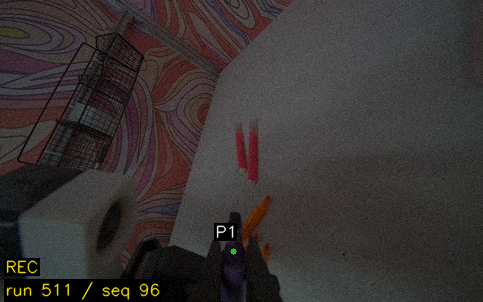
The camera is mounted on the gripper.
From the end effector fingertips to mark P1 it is two centimetres.
